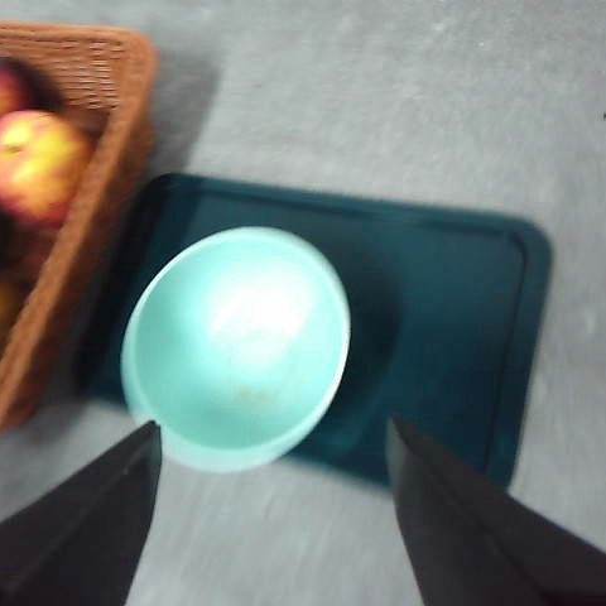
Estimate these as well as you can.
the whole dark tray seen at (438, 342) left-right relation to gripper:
Right.
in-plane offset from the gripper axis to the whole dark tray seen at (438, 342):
3.7 inches to the right / 2.5 inches down.
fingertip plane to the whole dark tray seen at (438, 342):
7.2 inches.
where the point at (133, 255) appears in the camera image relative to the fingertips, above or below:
Above.
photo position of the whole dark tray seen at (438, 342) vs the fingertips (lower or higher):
Higher.
